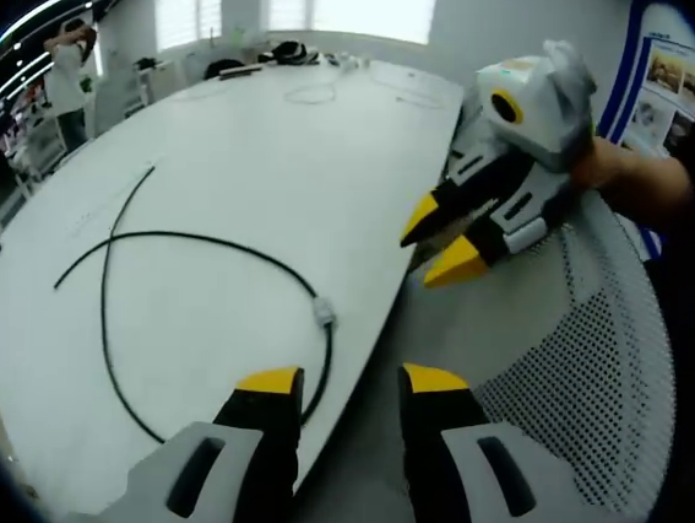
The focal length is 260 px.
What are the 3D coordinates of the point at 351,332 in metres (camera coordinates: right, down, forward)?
(0.004, 0.076, 0.273)

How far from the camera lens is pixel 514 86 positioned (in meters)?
0.10

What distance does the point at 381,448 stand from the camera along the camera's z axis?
198 millimetres

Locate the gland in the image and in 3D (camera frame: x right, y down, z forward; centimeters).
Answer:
(324, 312), at (-2.4, 5.3, 26.6)

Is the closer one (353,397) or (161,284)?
(353,397)

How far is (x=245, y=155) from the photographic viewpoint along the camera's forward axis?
1.531 feet

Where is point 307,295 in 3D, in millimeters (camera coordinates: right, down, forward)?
(-46, 39, 295)

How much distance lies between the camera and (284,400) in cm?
7.7

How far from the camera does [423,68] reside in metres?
1.59

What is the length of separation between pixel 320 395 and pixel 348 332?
0.08 m

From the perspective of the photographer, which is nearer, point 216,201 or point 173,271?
point 173,271

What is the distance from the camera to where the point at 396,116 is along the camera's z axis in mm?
671

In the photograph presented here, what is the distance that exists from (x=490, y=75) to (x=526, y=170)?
0.267 feet

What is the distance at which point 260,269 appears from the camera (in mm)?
308

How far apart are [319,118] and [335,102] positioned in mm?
153

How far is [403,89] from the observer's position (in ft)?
2.98

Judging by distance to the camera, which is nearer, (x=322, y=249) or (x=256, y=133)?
(x=322, y=249)

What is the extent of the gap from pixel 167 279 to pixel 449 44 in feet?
7.28
